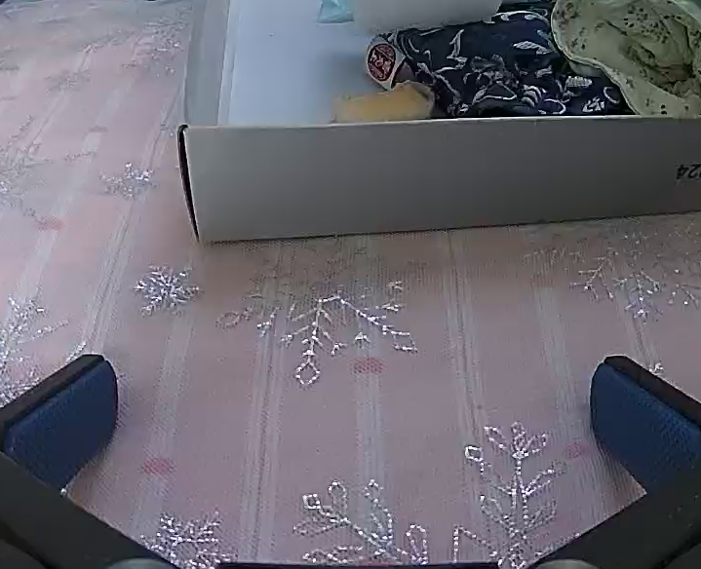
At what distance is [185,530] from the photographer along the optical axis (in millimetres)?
131

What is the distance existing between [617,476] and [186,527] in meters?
0.09

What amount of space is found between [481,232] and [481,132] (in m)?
0.03

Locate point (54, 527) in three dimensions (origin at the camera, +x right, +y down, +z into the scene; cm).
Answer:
(-3.1, 2.7, 7.0)

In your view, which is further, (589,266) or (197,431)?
(589,266)

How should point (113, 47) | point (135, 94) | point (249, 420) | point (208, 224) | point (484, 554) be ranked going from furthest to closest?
1. point (113, 47)
2. point (135, 94)
3. point (208, 224)
4. point (249, 420)
5. point (484, 554)

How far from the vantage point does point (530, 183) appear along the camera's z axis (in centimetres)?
18.4

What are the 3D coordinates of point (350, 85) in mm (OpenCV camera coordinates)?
(0, -69, 246)

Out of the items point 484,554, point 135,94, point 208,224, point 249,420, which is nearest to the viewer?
point 484,554

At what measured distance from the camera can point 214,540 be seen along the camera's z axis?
5.14 inches

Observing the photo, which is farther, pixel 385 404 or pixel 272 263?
pixel 272 263

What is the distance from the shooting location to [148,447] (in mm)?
145

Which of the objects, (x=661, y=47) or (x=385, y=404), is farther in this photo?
(x=661, y=47)

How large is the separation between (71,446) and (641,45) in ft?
0.59

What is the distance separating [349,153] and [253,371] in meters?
0.06

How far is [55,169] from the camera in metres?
0.21

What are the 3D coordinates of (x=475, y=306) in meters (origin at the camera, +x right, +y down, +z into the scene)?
(0.030, 0.006, 0.174)

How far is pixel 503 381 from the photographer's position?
158mm

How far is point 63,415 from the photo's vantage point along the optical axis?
11.7cm

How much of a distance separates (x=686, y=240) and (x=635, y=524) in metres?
0.14

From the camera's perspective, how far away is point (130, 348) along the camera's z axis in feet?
0.54

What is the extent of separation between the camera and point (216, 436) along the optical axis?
14.7cm

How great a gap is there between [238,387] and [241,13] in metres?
0.19
